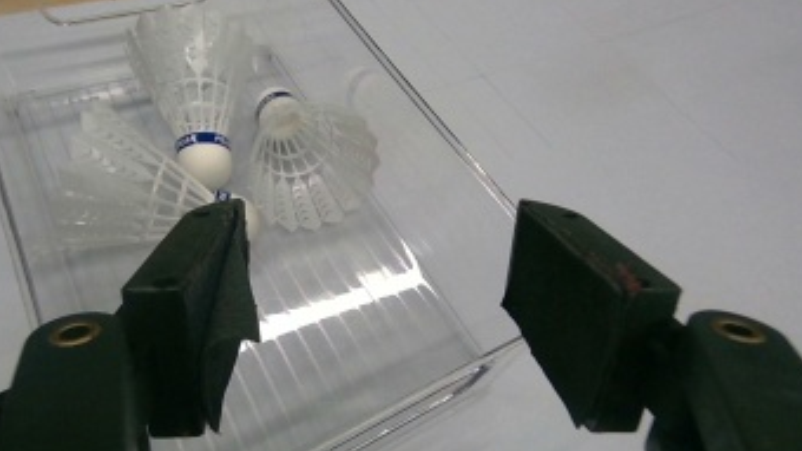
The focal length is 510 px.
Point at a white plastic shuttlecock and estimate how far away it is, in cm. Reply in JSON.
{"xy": [189, 48], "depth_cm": 23.7}
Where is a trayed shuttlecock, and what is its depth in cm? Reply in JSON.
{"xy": [314, 164], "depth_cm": 26.6}
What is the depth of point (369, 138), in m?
0.234
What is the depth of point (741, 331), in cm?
7.4
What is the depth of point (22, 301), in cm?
21.7
